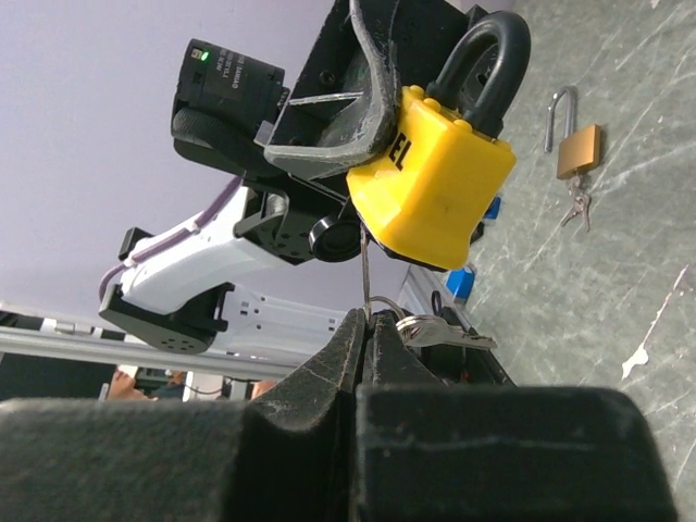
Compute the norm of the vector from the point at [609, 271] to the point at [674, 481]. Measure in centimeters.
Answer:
18.9 centimeters
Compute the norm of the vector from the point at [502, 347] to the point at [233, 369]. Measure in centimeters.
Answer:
53.7 centimeters
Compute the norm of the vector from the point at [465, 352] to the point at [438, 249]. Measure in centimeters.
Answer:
55.5 centimeters
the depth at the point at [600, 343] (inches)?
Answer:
17.0 inches
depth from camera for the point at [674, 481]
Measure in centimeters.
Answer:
33.6 centimeters
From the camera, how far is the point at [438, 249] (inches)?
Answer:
4.6 inches
